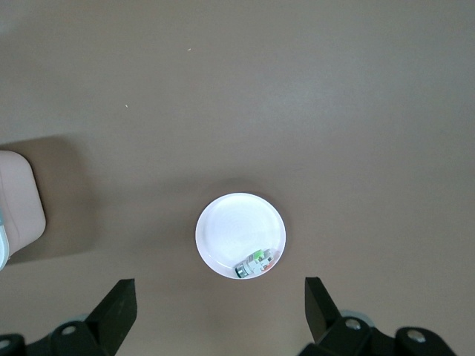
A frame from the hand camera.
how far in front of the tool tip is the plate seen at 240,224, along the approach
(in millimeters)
427 millimeters
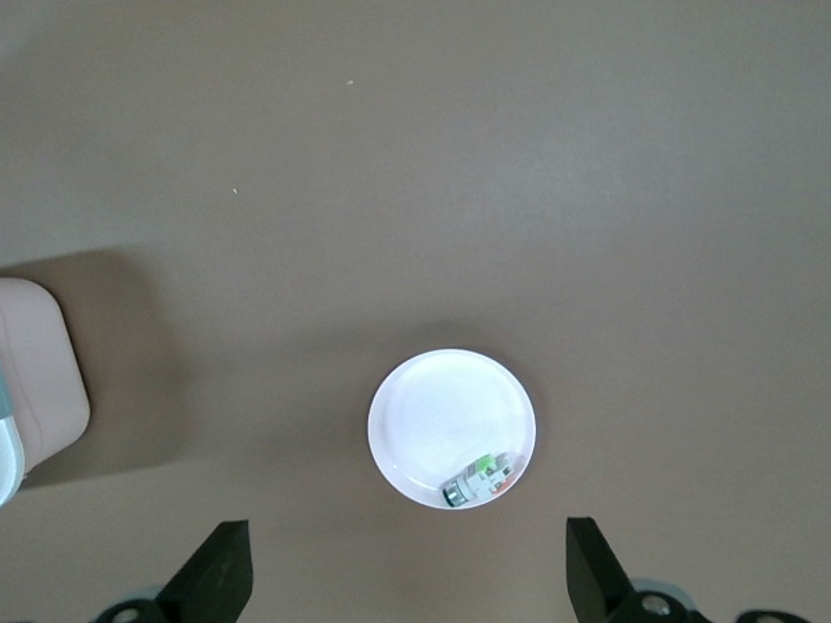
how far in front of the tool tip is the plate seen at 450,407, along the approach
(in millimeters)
430 millimeters
